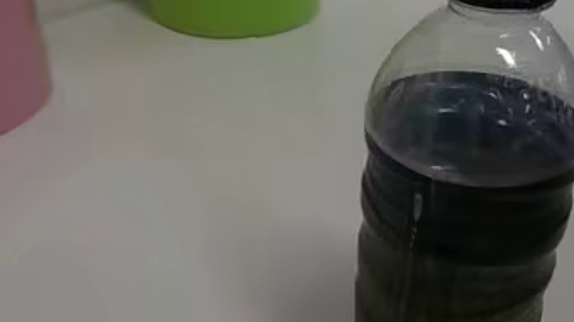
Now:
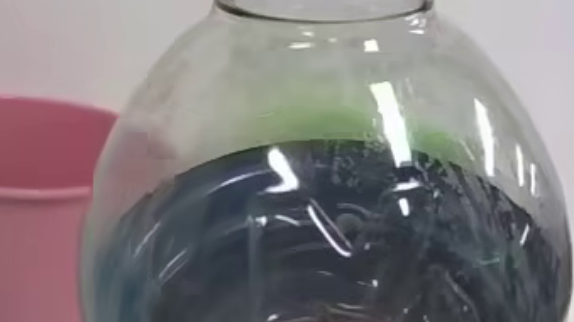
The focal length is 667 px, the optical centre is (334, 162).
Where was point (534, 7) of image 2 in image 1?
out of view
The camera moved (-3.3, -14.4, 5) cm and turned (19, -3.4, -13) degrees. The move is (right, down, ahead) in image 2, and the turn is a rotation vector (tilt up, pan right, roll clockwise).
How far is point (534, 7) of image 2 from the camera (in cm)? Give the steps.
In image 1: out of view, so can't triangulate
Depth by eye ≈ 66.8 cm
